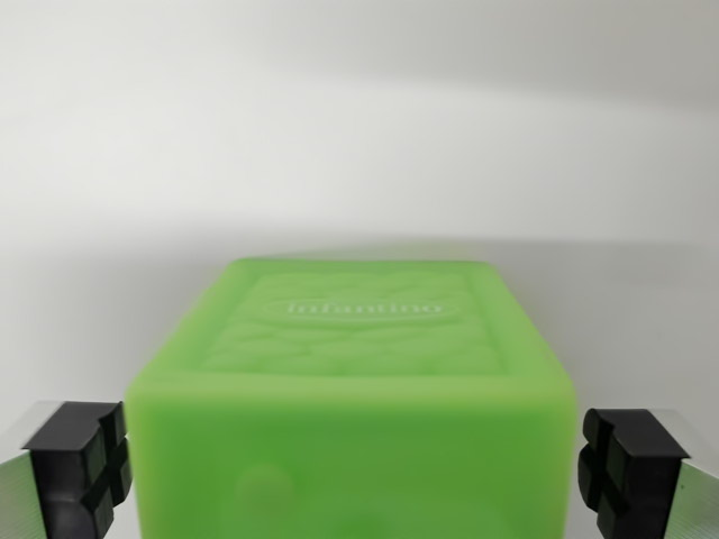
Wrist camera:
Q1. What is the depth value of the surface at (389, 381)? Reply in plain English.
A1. Roughly 7.0 centimeters from the viewpoint.

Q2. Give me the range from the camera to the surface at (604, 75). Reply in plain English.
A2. It's about 10.7 centimeters away.

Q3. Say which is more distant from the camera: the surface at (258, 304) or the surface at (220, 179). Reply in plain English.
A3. The surface at (220, 179) lies farther out.

